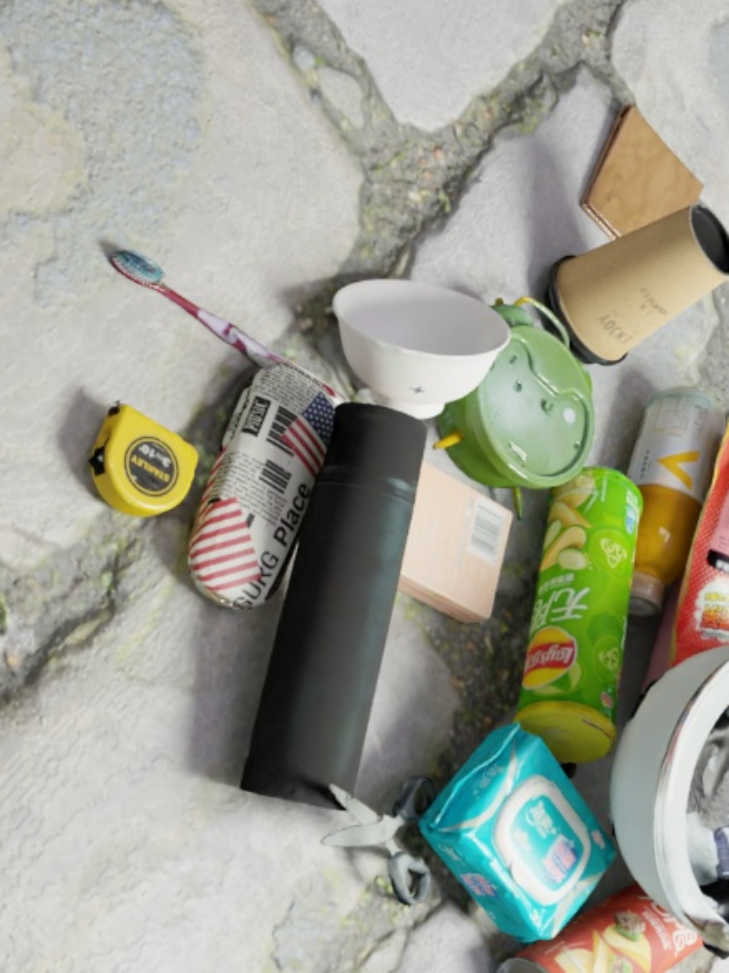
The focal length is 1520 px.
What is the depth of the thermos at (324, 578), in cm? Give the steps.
Opposite edges: (380, 406), (293, 802)
True size parallel to the image plane ≈ 25.0 cm
Size in the image = √((380 − 293)² + (802 − 406)²) = 405 px
Distance = focal length × true size / size in the image = 1520 × 25.0 / 405 = 93.8 cm
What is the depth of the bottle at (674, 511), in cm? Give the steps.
Opposite edges: (694, 387), (632, 614)
True size parallel to the image plane ≈ 18.5 cm
Size in the image = √((694 − 632)² + (614 − 387)²) = 235 px
Distance = focal length × true size / size in the image = 1520 × 18.5 / 235 = 119.7 cm
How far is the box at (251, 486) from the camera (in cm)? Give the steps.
Opposite edges: (299, 369), (218, 604)
True size parallel to the image plane ≈ 15.4 cm
Size in the image = √((299 − 218)² + (604 − 369)²) = 249 px
Distance = focal length × true size / size in the image = 1520 × 15.4 / 249 = 94.0 cm
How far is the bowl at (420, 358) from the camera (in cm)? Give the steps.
Opposite edges: (339, 338), (509, 338)
True size parallel to the image plane ≈ 11.4 cm
Size in the image = 509 − 339 = 170 px
Distance = focal length × true size / size in the image = 1520 × 11.4 / 170 = 101.9 cm
